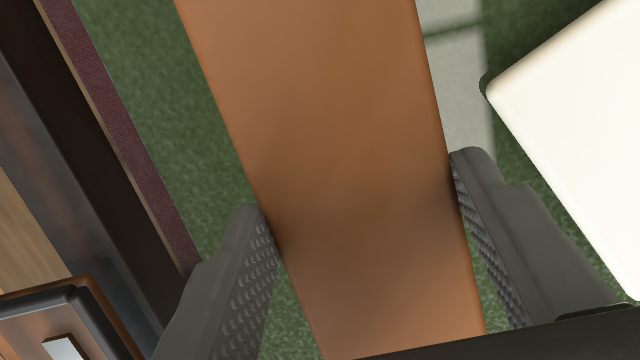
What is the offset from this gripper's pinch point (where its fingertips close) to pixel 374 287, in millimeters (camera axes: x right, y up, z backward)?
(5, -28, -4)

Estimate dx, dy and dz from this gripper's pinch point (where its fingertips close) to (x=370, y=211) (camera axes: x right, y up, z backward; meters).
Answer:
(0.003, -0.002, 0.008)

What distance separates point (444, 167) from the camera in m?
0.136

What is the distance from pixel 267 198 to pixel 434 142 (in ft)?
0.172

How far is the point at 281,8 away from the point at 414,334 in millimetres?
116

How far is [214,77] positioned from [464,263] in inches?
3.77

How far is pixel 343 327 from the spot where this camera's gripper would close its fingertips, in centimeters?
4.6

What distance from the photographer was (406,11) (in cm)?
11.8

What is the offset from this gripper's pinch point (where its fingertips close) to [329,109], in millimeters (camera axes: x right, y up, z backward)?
(-10, 27, 22)

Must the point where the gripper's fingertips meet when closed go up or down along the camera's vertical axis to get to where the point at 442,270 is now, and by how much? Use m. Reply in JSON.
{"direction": "down", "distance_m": 0.022}

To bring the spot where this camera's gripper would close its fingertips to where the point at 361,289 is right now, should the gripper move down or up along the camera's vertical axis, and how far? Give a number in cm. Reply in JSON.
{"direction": "down", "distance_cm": 2.9}

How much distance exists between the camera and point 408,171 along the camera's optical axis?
0.137 metres

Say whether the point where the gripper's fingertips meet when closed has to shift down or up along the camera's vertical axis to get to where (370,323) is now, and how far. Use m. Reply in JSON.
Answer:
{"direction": "down", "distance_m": 0.042}

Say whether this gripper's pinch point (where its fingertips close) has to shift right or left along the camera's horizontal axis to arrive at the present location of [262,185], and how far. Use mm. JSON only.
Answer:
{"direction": "left", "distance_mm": 30}

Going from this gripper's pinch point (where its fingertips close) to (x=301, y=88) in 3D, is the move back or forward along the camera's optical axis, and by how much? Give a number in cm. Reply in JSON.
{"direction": "back", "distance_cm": 2.4}

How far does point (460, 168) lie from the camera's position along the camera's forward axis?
0.131m

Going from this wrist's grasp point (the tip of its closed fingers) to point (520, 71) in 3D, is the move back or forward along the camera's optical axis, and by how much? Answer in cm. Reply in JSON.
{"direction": "forward", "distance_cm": 8.6}

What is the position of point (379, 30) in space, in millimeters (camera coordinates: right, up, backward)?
(15, 39, -121)

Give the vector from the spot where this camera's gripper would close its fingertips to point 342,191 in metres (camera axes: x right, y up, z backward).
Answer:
(-0.006, 0.004, 0.011)

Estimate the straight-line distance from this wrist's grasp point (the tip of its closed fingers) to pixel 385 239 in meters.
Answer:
0.014
